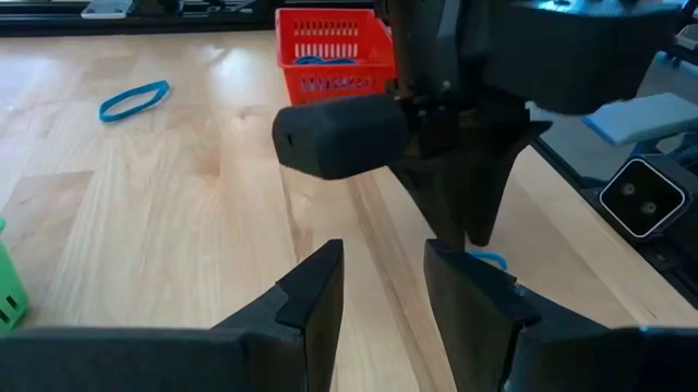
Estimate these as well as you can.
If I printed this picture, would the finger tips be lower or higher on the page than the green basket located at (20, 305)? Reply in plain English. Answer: In the picture, the finger tips appear higher than the green basket located at (20, 305).
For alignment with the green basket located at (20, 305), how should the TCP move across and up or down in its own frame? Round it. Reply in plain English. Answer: The sideways and vertical offset from the gripper's axis to the green basket located at (20, 305) is 0.18 m left and 0.06 m down.
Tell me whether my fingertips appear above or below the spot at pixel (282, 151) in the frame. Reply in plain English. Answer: The fingertips appear below the spot at pixel (282, 151) in the frame.
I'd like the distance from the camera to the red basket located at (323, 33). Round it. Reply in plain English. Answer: 0.41 m.
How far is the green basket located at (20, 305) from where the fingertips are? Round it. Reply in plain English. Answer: I'd put it at 0.20 m.
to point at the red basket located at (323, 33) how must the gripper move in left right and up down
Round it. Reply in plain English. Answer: 0.05 m left and 0.10 m up in the gripper's own frame.
